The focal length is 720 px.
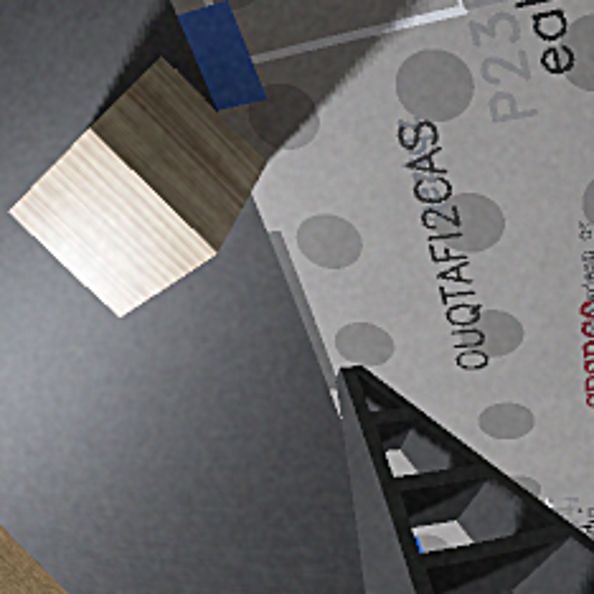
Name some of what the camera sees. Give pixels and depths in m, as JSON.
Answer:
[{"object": "cube", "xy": [143, 191], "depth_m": 0.162}]

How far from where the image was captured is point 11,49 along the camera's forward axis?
194 millimetres

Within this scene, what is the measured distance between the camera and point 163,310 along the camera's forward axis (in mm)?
251

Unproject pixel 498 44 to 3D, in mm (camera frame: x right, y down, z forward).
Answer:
(50, -57, 160)

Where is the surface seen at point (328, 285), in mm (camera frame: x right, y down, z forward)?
(10, -3, 223)

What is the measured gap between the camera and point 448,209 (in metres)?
0.194

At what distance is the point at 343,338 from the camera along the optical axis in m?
0.236

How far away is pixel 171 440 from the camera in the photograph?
30.4cm

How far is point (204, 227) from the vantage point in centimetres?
16.9

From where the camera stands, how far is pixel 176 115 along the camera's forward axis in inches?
7.01

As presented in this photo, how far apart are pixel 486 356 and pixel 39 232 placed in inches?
5.51

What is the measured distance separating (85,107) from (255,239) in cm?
6.5

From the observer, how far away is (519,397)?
0.769 feet
